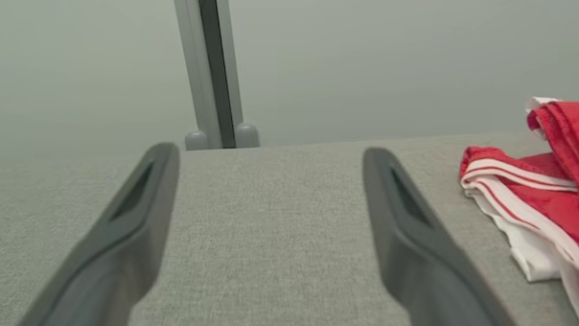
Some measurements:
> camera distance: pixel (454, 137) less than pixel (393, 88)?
yes
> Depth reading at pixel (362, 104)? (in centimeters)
81.3
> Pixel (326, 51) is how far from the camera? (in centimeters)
77.2
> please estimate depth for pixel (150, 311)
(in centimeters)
25.7
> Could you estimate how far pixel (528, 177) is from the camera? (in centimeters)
33.3
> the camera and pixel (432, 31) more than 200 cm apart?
no
